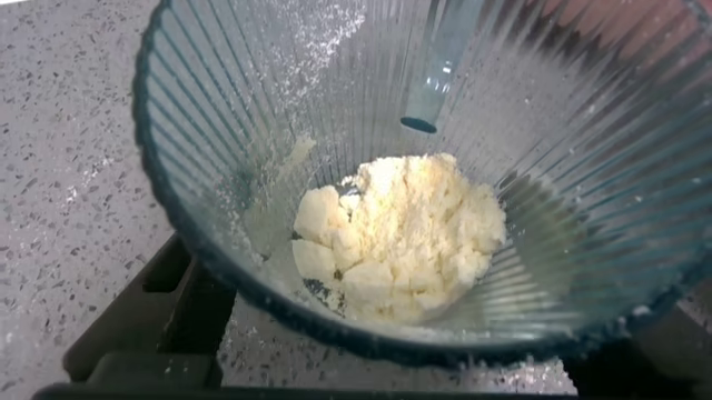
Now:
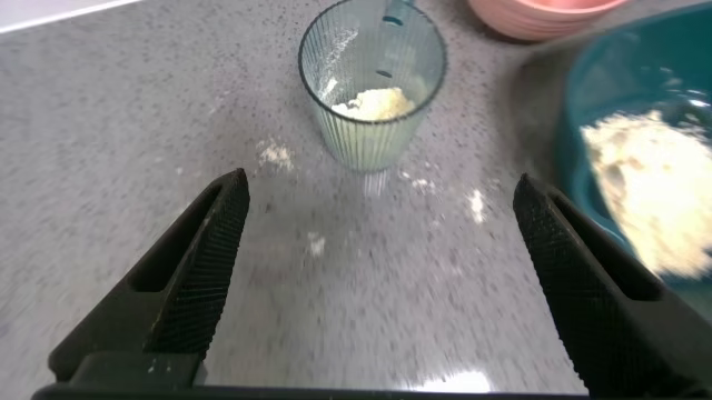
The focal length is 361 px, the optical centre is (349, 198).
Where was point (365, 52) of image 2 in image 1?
[380, 73]
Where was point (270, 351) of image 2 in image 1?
out of view
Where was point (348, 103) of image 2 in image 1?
[340, 185]
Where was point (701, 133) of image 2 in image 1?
out of view
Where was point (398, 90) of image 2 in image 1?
[447, 158]
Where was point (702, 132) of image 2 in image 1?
out of view
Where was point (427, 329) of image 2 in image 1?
out of view
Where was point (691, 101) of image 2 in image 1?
out of view
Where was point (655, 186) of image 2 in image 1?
out of view
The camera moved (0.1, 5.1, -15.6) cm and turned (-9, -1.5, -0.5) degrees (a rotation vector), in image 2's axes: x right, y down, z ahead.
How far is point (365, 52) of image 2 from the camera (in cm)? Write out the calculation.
In image 1: (380, 73)
Lens distortion: small
Without the rotation = (380, 73) rotated by (9, 1.5, 0.5) degrees = (394, 5)
Shift in y = 5 - 52 = -47 px
Pixels from centre = 5 - 198 = -193 px
Depth = (focal length × move down - pixels from centre × move ahead) / shift = (361 × 5.1 - (-193) × (-15.6)) / (-47) = (1841.1 - 3010.8) / (-47) = -1169.7 / (-47) = 24.9 cm
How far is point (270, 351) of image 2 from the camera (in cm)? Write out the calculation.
In image 1: out of view, so can't triangulate
Depth by eye ≈ 26.6 cm
